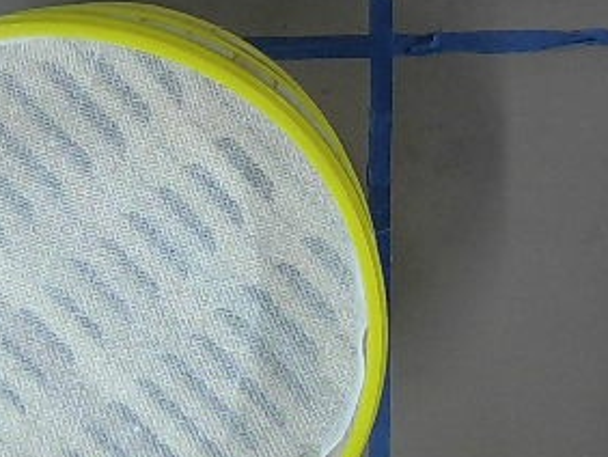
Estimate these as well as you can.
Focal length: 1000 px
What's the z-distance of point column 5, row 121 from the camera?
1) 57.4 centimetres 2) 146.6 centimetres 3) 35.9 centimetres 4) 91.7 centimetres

3)

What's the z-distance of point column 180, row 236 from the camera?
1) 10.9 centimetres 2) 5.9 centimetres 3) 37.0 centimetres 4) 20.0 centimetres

3)

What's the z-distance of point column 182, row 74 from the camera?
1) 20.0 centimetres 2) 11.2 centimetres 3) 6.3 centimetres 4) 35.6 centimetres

4)

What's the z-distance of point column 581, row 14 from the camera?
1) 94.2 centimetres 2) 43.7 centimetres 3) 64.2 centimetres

2)

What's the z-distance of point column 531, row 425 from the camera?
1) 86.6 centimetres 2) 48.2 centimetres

2)

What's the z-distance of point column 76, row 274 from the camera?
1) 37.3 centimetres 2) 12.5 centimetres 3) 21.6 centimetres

1)

